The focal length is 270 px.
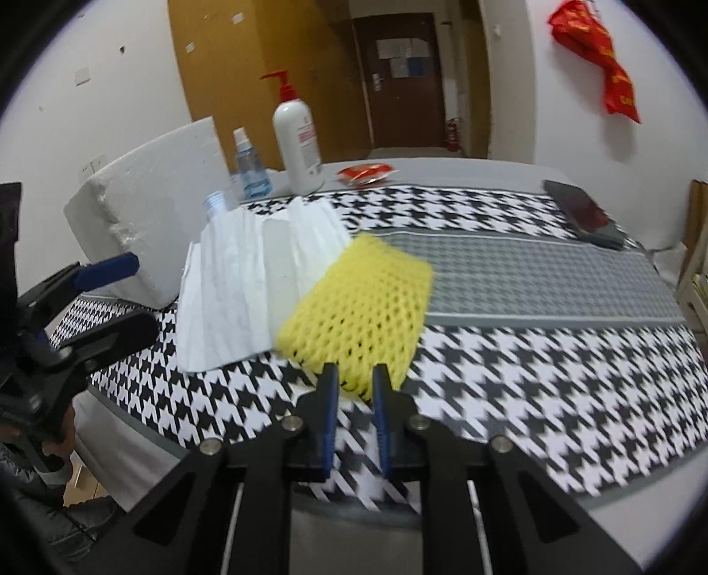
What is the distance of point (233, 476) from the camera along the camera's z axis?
6.1 centimetres

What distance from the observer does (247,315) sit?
0.582ft

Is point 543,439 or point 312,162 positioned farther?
point 312,162

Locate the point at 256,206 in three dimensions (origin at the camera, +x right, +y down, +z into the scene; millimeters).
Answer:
(-155, -149, 391)

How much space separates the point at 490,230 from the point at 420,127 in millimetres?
3734

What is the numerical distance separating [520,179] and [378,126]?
363.2 cm

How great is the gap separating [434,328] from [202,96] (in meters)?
1.78

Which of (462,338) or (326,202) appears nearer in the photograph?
(462,338)

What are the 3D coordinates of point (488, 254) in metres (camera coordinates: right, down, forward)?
(0.119, -0.042, 0.219)

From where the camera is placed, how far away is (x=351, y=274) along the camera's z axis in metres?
0.18

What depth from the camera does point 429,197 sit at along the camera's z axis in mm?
316

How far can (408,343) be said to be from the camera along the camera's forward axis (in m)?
0.15

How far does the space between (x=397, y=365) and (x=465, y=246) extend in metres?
0.14

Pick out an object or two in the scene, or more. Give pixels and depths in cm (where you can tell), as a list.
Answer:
- white folded cloth (248,283): 18.4 cm
- yellow foam net (363,305)
- table (531,354): 14.3 cm

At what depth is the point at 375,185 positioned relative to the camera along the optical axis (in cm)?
36.4

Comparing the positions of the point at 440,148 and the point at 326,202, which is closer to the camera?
the point at 326,202

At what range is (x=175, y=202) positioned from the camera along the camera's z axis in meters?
0.22

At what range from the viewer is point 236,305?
7.08 inches
